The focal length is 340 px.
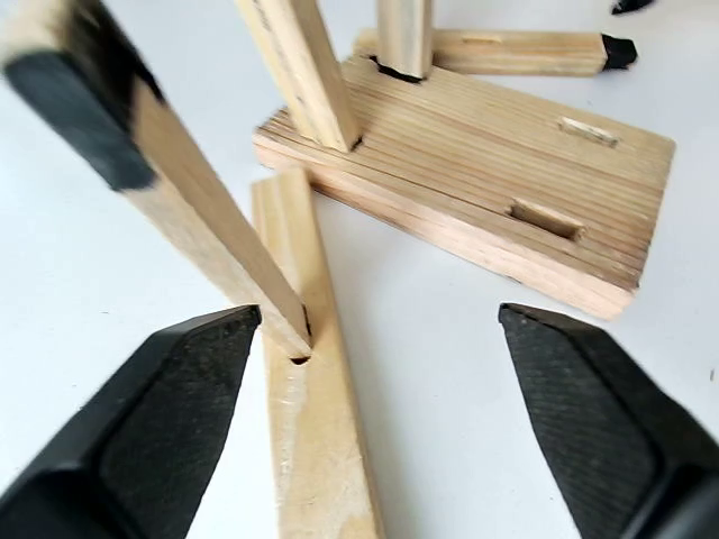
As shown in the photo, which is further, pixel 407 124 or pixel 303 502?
pixel 407 124

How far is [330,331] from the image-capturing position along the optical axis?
0.157 m

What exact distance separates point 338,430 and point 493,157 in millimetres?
168

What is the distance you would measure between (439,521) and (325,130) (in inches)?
7.85

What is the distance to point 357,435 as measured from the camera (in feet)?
0.446

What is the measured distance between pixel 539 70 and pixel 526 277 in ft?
0.642

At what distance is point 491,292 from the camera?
18.5 cm

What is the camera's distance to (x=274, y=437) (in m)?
0.135

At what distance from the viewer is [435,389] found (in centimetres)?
16.1

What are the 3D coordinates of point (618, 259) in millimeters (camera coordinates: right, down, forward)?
(117, -14, 160)

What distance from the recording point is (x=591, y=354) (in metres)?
0.064

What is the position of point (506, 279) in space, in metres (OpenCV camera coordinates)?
(0.076, -0.006, 0.188)

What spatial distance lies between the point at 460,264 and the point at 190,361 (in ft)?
0.513

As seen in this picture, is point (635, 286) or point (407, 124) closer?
point (635, 286)

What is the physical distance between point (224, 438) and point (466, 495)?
0.107m

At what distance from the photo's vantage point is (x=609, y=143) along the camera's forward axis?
20.4 cm

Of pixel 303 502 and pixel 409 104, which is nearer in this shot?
pixel 303 502

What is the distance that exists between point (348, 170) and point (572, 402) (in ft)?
0.551

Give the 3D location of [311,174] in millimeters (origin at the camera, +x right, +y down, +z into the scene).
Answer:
(-36, -73, 212)

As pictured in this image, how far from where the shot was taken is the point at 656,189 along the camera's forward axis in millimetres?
182

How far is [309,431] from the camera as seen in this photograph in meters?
0.135
